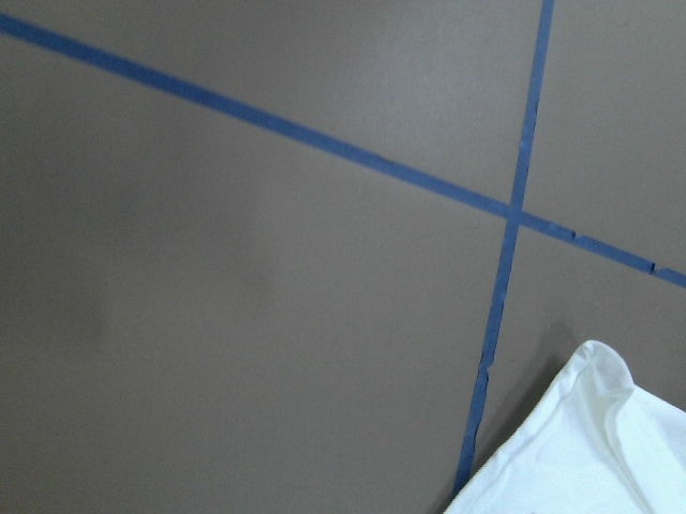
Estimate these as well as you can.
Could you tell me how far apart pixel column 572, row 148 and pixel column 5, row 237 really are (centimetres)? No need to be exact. 34
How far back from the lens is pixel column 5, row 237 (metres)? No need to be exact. 0.23
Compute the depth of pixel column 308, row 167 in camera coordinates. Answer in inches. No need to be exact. 11
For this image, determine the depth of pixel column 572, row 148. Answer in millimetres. 344
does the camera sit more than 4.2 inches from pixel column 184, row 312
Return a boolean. True
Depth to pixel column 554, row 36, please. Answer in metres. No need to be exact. 0.35
